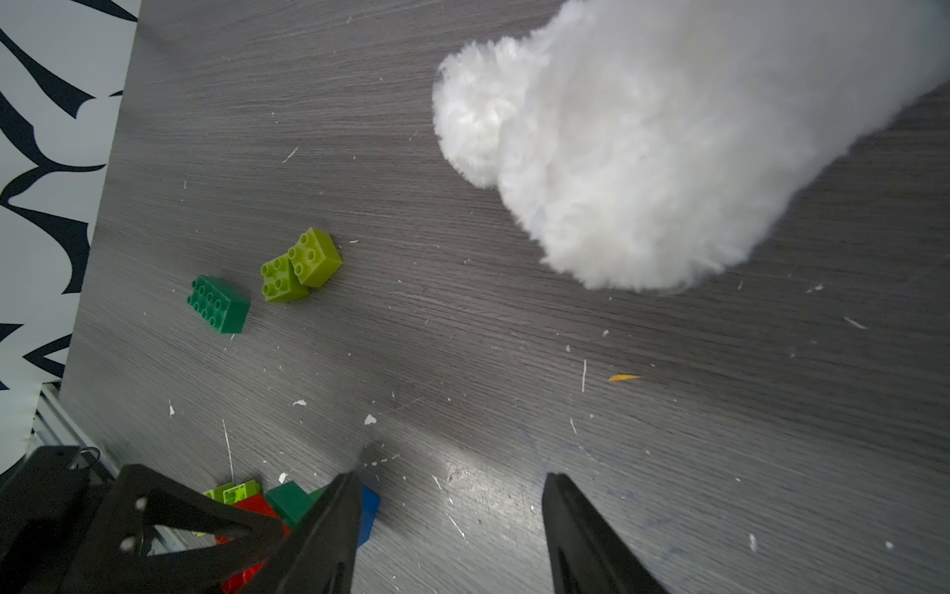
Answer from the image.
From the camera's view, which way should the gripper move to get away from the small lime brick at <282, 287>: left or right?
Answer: right
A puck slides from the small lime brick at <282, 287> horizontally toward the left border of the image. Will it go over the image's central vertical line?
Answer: no
